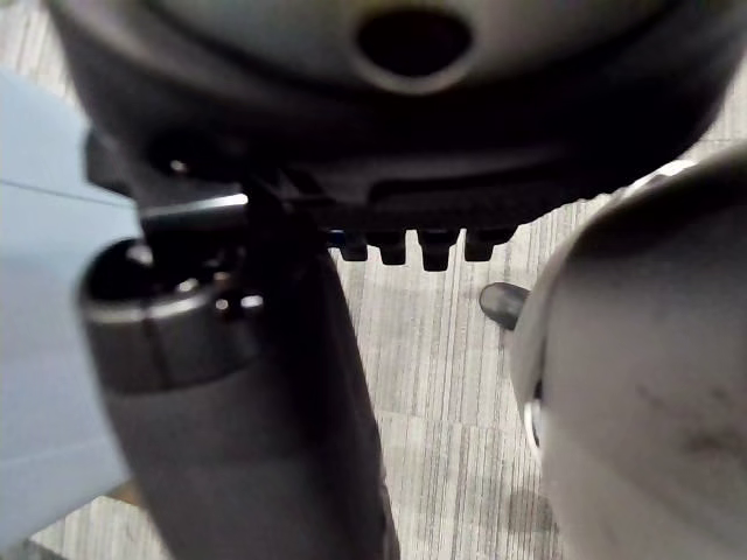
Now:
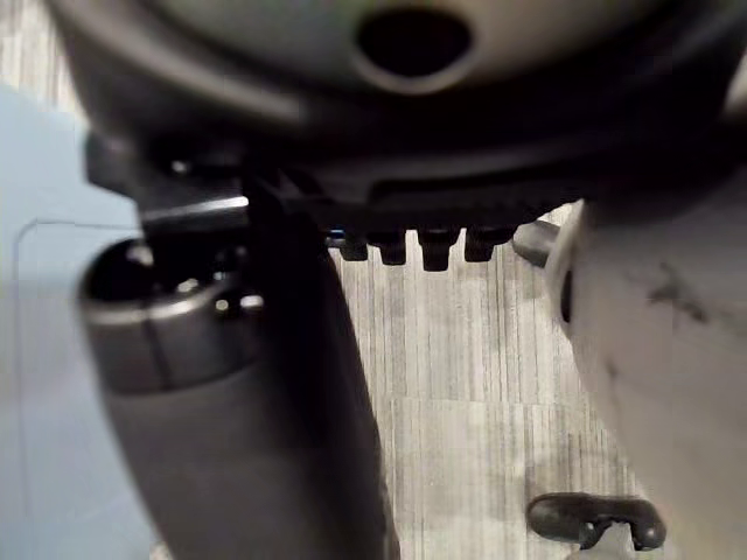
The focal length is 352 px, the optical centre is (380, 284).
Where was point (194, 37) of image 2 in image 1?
on the gripper
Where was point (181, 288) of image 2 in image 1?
on the gripper
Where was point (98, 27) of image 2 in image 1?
on the gripper
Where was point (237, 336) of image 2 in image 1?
on the gripper
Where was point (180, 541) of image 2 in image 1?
on the gripper
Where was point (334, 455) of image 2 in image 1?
on the gripper
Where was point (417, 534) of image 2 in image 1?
hidden
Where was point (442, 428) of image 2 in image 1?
[382, 439]
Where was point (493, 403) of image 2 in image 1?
[433, 419]
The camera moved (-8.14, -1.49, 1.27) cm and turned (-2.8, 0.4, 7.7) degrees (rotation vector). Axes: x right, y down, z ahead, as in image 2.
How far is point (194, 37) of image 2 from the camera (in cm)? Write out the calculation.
Same point in image 1: it moves with the camera, so can't triangulate
Depth by eye ≈ 3.7 cm
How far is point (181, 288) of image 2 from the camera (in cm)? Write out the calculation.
Same point in image 1: it moves with the camera, so can't triangulate
Depth by eye ≈ 4.5 cm
